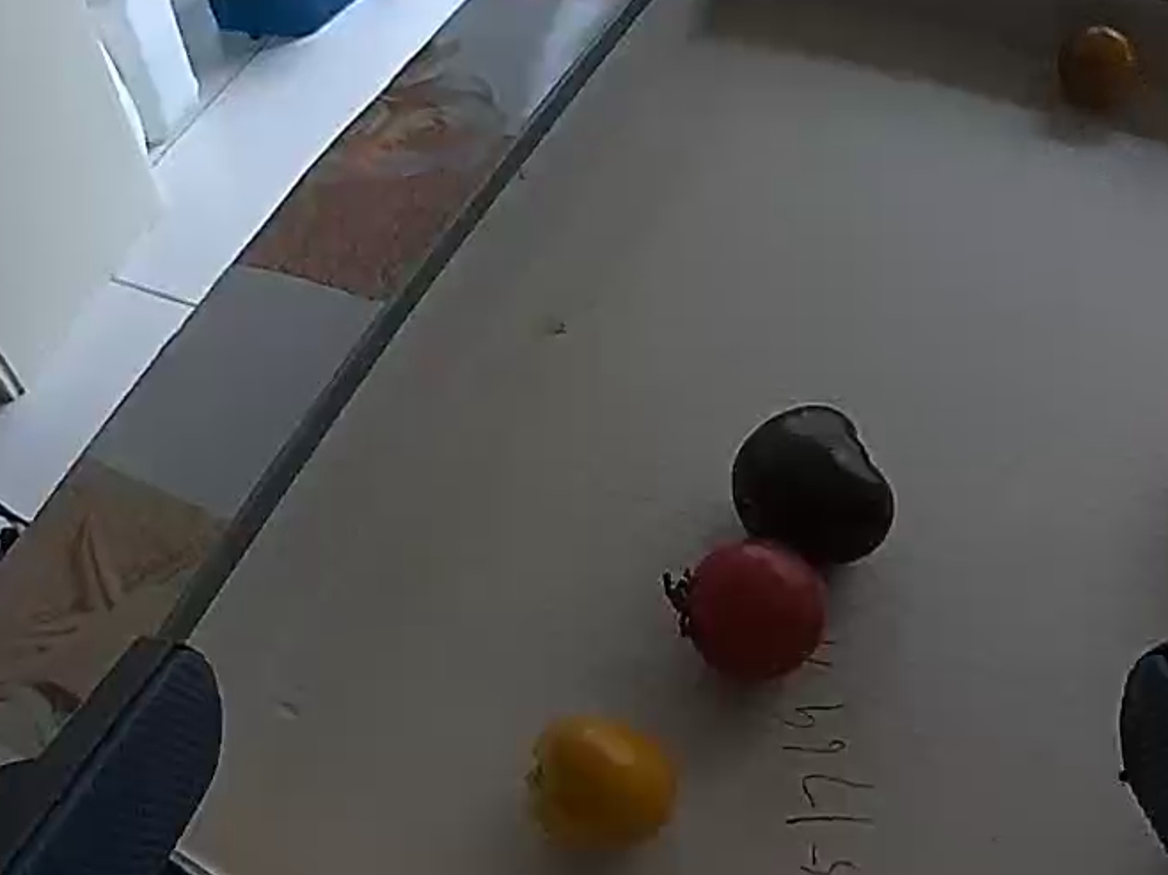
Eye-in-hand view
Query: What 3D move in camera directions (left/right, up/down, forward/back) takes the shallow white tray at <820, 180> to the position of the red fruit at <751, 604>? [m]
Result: left: 0.023 m, then down: 0.077 m, then back: 0.091 m
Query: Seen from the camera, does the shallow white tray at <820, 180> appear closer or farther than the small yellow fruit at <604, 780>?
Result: farther
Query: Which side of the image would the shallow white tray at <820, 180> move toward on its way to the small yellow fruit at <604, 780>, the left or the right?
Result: left
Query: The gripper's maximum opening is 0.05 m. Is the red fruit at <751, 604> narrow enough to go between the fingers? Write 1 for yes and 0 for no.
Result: 1
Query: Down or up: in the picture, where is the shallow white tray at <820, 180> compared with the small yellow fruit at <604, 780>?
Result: up
